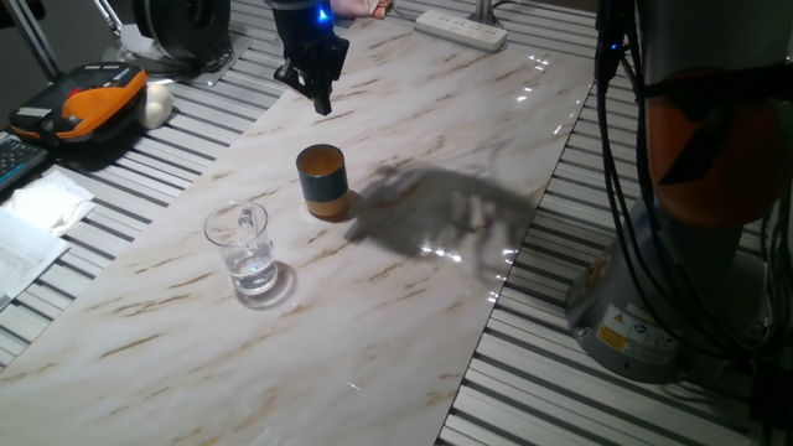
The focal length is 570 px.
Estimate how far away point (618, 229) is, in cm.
70.6
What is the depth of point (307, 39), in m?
0.725
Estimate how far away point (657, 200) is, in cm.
53.5
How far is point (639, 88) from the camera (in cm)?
52.4
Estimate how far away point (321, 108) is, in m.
0.827
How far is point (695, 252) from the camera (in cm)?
64.6
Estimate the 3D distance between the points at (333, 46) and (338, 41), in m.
0.010
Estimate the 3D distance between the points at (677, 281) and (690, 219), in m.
0.159
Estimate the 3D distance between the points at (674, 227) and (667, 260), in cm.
13.1
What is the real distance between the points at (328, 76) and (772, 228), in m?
0.565
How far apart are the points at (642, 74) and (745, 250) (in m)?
0.270
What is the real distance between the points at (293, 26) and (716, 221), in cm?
52.5
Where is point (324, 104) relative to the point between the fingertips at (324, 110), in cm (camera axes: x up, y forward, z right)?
0.5, -2.2, 0.3
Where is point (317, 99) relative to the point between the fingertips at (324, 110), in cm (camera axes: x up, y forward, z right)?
1.0, -3.0, -0.5
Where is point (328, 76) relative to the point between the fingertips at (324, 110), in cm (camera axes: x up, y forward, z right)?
4.1, -3.9, 1.2
